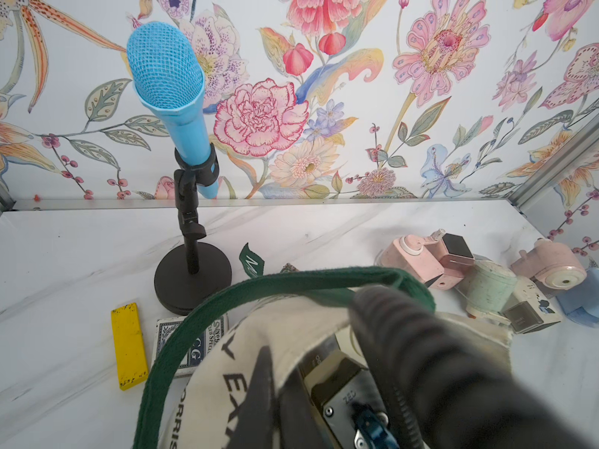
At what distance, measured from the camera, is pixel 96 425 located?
250 mm

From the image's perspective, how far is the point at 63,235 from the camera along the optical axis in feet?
1.192

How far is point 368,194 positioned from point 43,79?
59.3 cm

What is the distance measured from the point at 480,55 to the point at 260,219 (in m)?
0.446

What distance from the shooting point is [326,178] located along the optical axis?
0.534 m

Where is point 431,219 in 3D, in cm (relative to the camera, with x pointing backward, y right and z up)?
(-59.5, 29.2, 1.1)

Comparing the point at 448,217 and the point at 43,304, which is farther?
the point at 448,217

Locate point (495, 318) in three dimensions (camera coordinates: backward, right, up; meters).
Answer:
(-0.436, 0.311, -0.141)

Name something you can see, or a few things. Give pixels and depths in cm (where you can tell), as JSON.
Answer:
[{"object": "yellow bar", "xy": [128, 343], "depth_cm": 29.2}, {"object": "card deck", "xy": [190, 345]}]

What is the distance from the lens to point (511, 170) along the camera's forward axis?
681 mm

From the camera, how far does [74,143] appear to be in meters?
0.362

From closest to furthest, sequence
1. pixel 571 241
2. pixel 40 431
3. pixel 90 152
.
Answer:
1. pixel 40 431
2. pixel 90 152
3. pixel 571 241

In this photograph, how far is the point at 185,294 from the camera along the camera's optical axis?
33.9 centimetres

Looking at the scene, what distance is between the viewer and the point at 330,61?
372 mm

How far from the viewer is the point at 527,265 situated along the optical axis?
20.19 inches

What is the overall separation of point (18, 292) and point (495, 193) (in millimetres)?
1016

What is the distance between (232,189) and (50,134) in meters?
0.288
